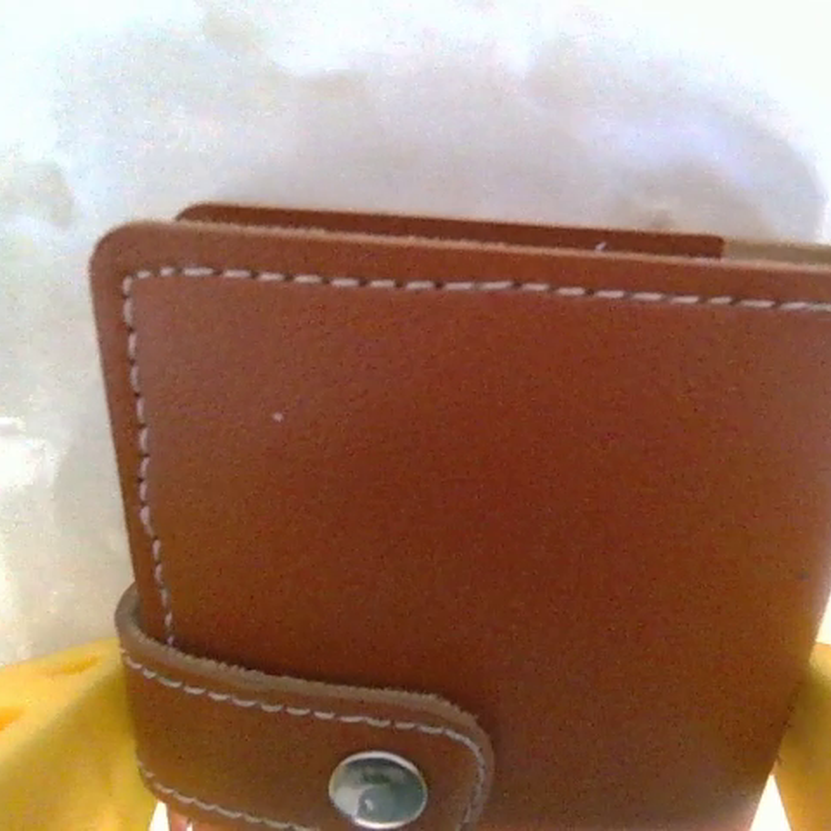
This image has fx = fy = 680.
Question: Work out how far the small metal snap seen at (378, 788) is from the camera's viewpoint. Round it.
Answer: 7 centimetres

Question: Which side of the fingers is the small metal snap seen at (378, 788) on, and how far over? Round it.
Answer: left by 1 centimetre

